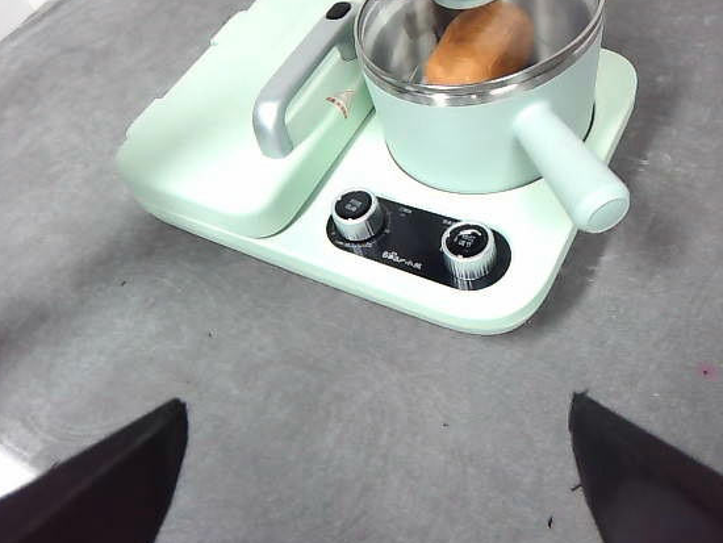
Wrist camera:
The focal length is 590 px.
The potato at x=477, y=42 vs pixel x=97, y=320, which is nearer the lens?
The potato at x=477, y=42.
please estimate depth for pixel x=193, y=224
Around 46.5 centimetres.
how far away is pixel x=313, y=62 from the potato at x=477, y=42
Around 12.0 centimetres.
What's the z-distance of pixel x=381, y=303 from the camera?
Around 40.4 centimetres.
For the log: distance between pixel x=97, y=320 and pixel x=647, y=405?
Around 42.2 centimetres.
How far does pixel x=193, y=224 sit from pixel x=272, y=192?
Around 8.6 centimetres.
